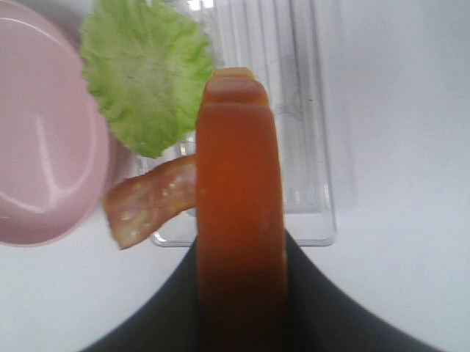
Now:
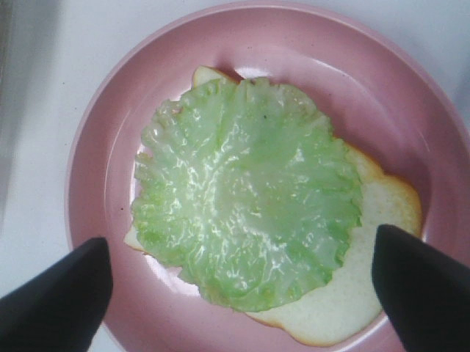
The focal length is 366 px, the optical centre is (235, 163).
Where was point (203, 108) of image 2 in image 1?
out of view
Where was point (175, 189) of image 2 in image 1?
out of view
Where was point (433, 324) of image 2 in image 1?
on the gripper
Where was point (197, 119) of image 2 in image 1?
out of view
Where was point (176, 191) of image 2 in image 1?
out of view
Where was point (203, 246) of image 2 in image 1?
out of view
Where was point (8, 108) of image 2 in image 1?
out of view
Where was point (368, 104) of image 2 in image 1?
[40, 37]
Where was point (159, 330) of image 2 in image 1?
out of view
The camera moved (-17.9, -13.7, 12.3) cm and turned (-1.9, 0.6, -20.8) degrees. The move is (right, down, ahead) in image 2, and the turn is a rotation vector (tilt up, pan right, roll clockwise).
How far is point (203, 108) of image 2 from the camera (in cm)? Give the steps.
Same point in image 1: out of view, so can't triangulate
Depth ≈ 18.2 cm
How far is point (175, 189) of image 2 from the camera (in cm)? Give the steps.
Same point in image 1: out of view, so can't triangulate
Depth ≈ 18.6 cm
